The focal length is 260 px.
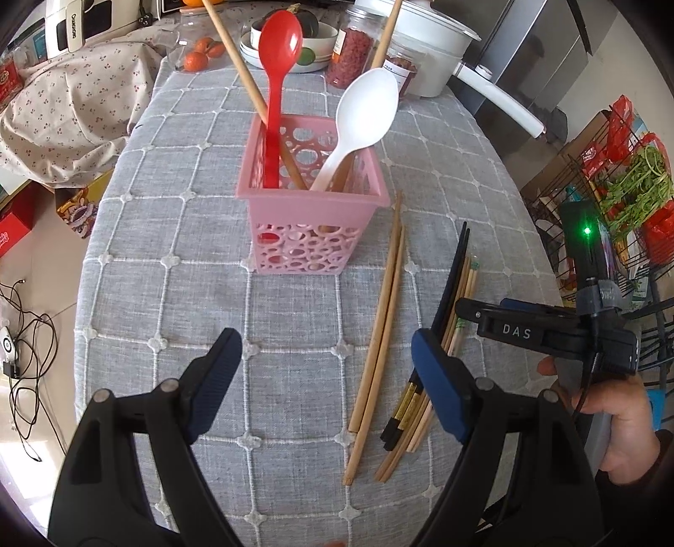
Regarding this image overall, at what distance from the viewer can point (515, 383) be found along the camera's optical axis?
0.644 feet

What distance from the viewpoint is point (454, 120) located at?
1.259ft

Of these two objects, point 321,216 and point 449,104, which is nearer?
point 321,216

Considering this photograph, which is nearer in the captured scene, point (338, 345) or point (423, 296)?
point (338, 345)

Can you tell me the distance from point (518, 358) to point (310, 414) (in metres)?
0.227

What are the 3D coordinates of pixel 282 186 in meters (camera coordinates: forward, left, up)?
(0.199, 0.035, 0.063)

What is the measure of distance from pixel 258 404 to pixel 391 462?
0.368ft

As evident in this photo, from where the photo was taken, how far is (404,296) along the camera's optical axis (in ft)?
0.716

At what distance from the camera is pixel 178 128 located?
24.6 centimetres

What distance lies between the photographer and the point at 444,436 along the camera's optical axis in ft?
0.549

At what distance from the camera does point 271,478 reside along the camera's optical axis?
0.136 metres

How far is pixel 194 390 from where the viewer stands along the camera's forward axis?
0.066 meters

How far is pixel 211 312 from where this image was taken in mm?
180

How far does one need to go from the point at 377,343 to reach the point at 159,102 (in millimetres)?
412

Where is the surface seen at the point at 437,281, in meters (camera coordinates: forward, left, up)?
(0.233, -0.108, -0.016)

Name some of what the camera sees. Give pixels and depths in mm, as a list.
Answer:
- grey checked tablecloth (169, 236): 196 mm
- pink basket (310, 219): 140 mm
- white spoon (362, 122): 134 mm
- red spoon (278, 76): 121 mm

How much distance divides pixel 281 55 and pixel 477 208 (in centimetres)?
29.3
